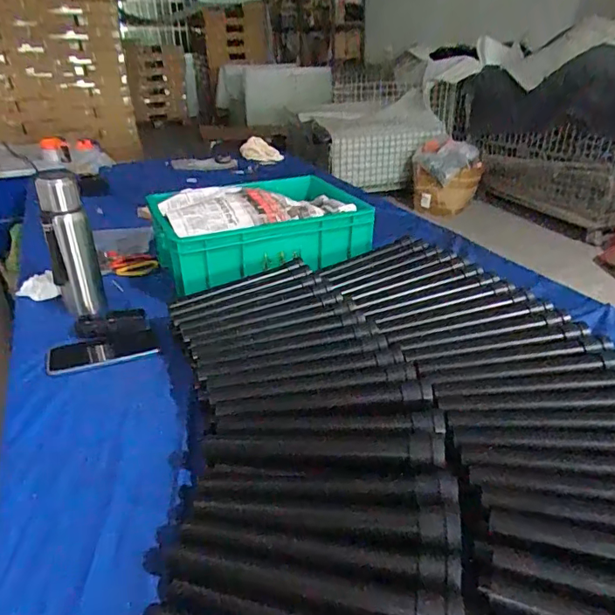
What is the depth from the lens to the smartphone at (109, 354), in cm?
79.0
